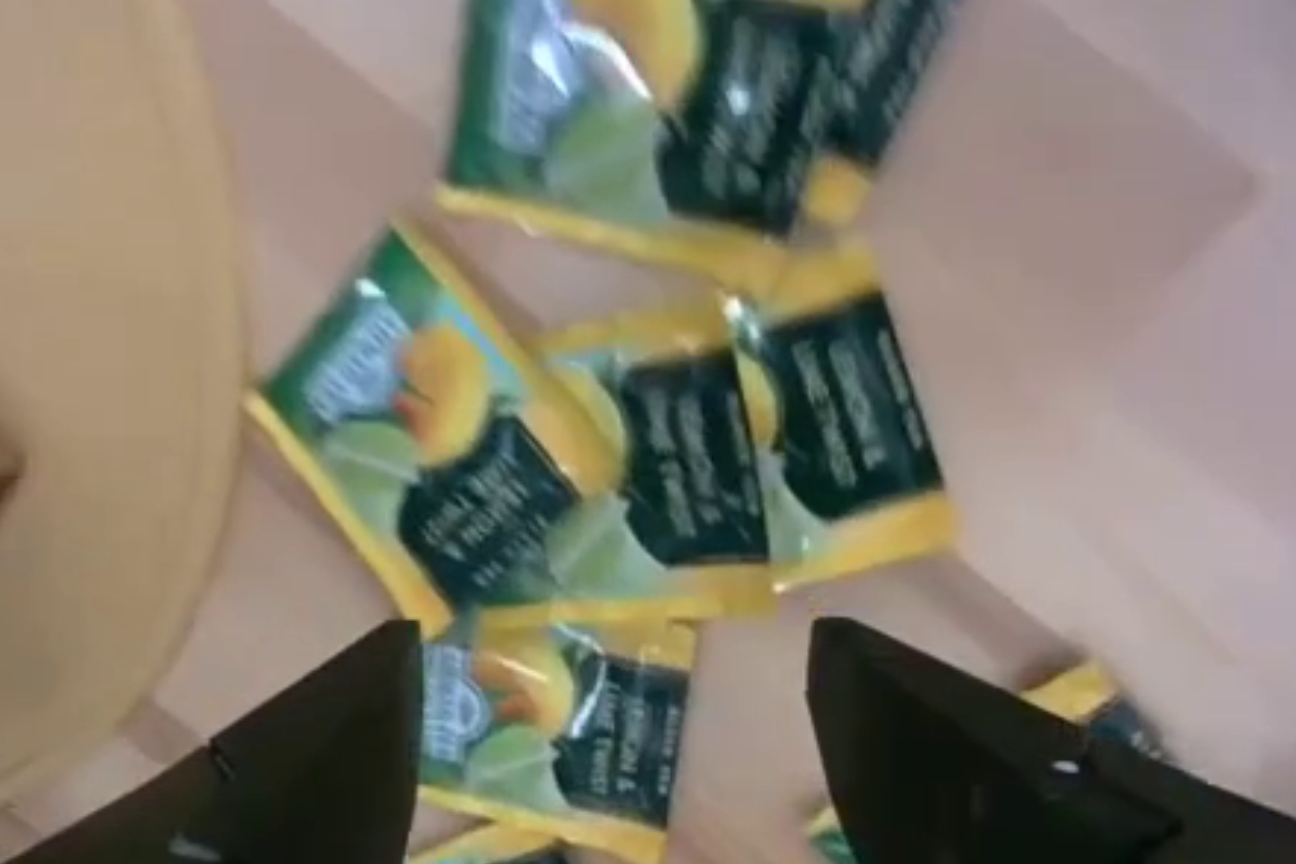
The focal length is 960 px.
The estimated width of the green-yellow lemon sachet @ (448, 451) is 7.5cm.
